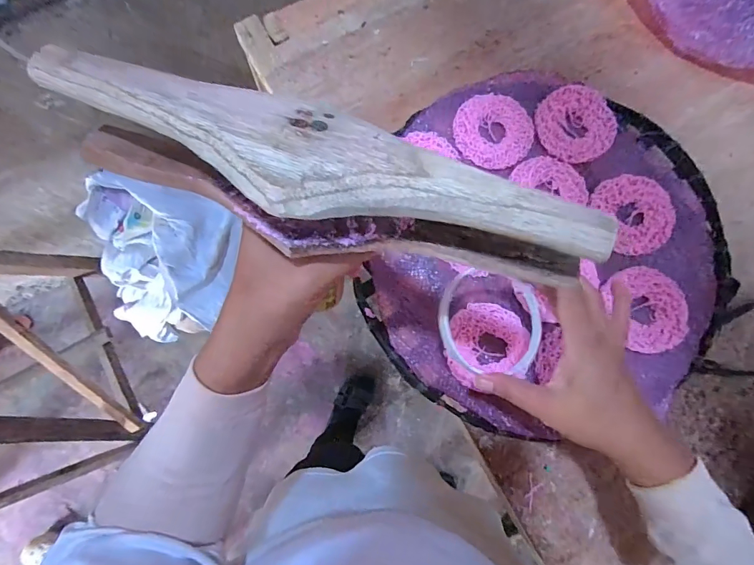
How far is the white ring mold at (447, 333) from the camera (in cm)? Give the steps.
Edge pixels: (470, 269), (470, 372)
Actual span ≈ 8.3 cm
Span in pixels = 372 - 269 = 103 px
Focal length ≈ 410 px
Depth = focal length * actual span / span in pixels = 410 * 8.3 / 103 = 33.0 cm
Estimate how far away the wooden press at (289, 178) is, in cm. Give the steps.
Edge pixels: (25, 71), (611, 253)
Actual span ≈ 29.3 cm
Span in pixels = sqrt((611 - 25)^2 + (253 - 71)^2) = 614 px
Depth = focal length * actual span / span in pixels = 410 * 29.3 / 614 = 19.6 cm
